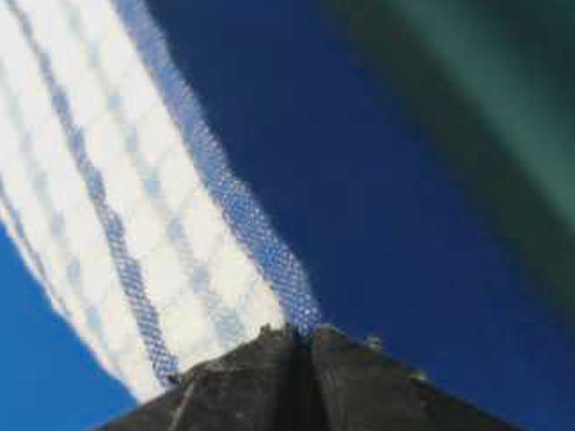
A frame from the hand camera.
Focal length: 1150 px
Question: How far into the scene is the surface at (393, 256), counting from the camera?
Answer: approx. 46.5 cm

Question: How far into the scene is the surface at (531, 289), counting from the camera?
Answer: approx. 46.1 cm

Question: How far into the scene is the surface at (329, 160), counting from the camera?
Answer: approx. 49.0 cm

